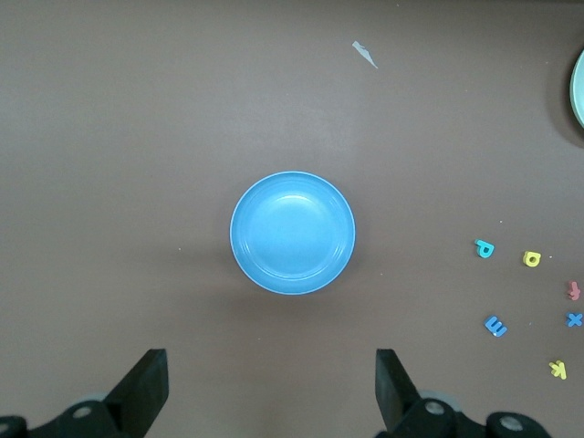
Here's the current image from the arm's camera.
Q1. distance from camera to the blue plate near (293, 223)? (Unit: cm)
A1. 57.7 centimeters

Q2. Hey, is the hand aimed at the blue plate near (293, 223) to within about 4 centimeters? Write 1 for yes and 0 for no.
A2. 1

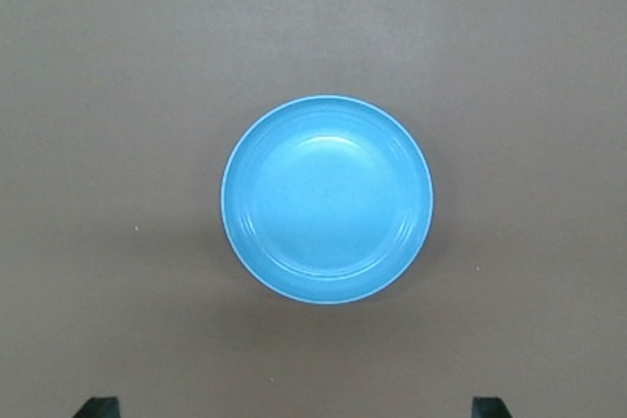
Q3. distance from camera to the blue plate near (325, 186)? (Unit: cm)
A3. 57.5 centimeters

